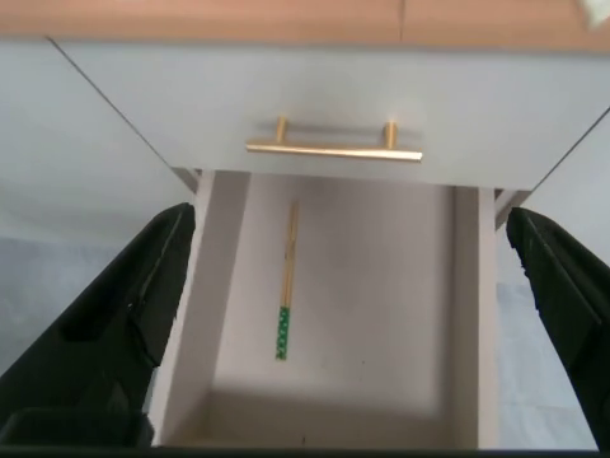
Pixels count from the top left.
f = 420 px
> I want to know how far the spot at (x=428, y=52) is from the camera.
About 280 millimeters.
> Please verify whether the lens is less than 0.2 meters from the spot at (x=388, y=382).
No.
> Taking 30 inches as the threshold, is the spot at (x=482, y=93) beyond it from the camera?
No.
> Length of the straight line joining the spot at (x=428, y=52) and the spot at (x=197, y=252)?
About 333 millimeters.
